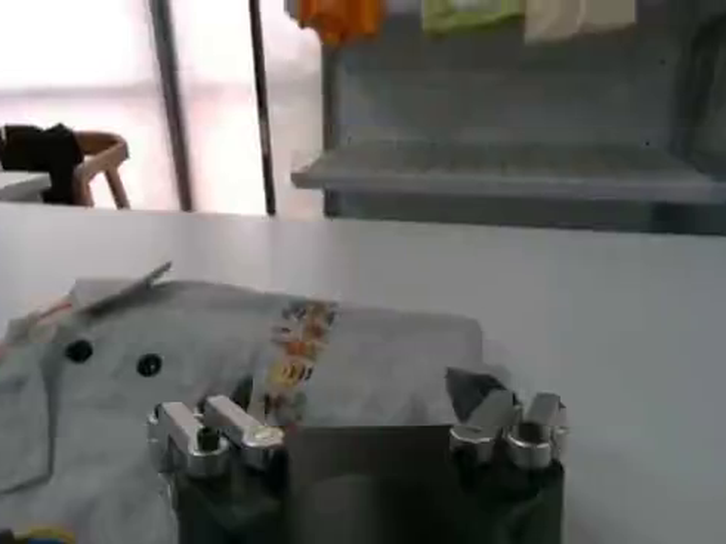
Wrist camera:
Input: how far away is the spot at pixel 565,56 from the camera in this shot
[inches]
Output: 50.2 inches.
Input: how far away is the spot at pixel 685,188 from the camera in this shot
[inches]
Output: 39.1 inches.
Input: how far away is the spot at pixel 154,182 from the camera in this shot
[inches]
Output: 79.0 inches.
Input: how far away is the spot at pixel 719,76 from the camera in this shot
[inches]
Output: 43.8 inches.
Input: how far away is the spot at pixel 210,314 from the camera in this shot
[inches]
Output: 11.6 inches.
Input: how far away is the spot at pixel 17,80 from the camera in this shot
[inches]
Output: 78.3 inches.
